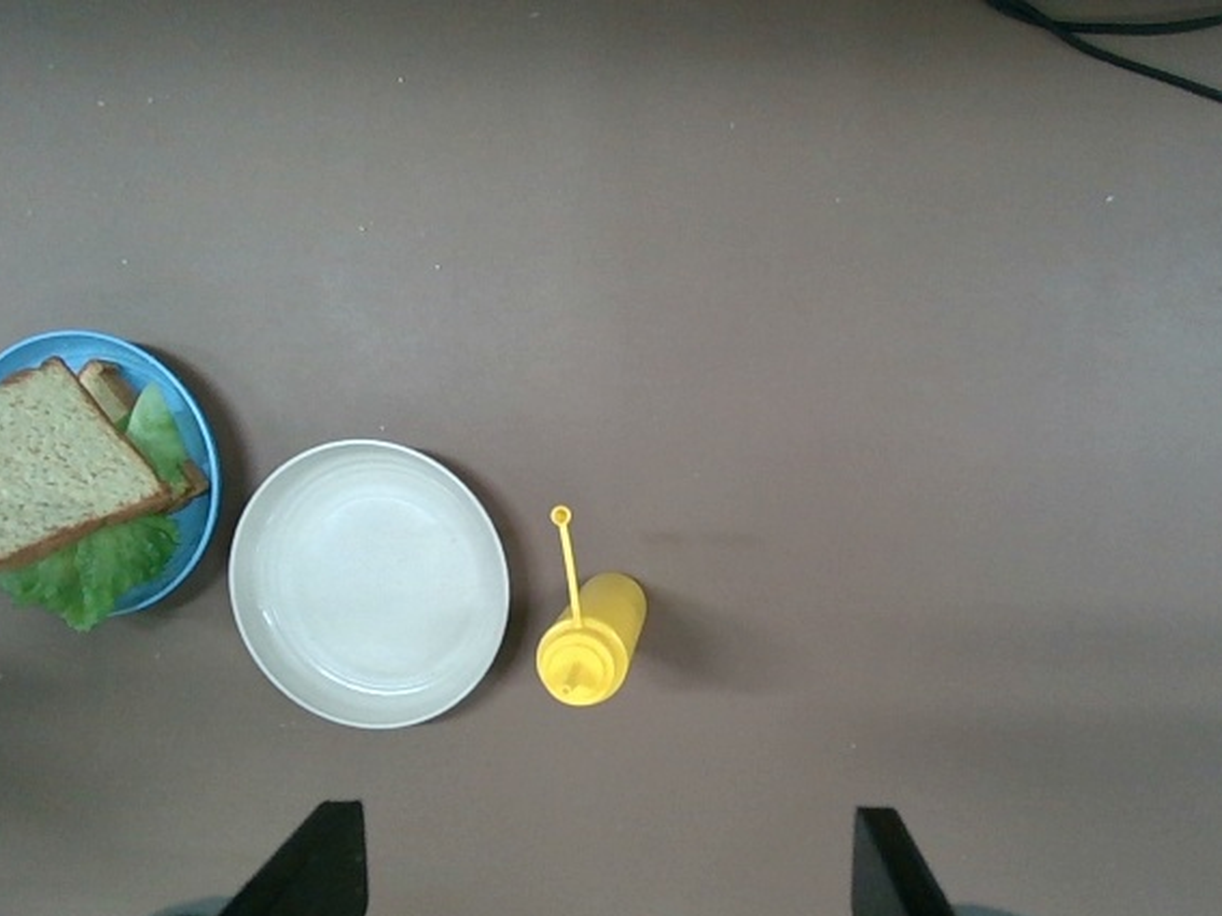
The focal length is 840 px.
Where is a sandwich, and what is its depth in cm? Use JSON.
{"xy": [52, 464], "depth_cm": 52.8}
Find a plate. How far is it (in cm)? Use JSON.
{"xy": [201, 507], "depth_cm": 58.6}
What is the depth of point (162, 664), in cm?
61.3
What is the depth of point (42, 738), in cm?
62.8
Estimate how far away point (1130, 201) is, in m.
0.512
